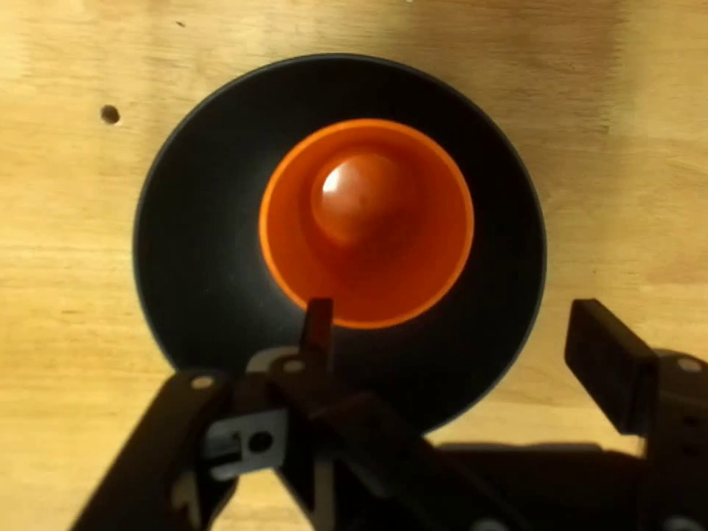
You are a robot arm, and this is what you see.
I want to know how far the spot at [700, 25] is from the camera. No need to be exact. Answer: 258 millimetres.
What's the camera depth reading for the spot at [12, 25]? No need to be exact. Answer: 264 millimetres.
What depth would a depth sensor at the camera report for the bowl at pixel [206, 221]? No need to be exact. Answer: 258 millimetres.
